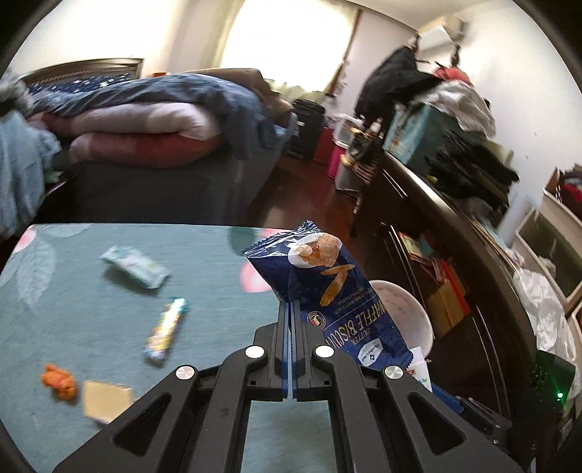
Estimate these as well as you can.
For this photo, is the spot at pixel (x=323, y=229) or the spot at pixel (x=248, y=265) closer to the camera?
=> The spot at pixel (x=248, y=265).
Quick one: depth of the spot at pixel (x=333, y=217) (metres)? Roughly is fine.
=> 1.67 m.
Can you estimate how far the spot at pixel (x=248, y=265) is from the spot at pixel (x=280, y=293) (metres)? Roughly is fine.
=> 0.19 m.
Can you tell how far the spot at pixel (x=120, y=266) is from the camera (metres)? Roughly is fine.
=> 0.22 m.
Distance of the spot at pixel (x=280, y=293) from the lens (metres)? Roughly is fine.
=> 0.13 m.
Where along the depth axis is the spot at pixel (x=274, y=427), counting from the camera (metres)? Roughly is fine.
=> 0.16 m.
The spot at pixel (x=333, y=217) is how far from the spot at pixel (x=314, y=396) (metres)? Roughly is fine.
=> 1.67 m.
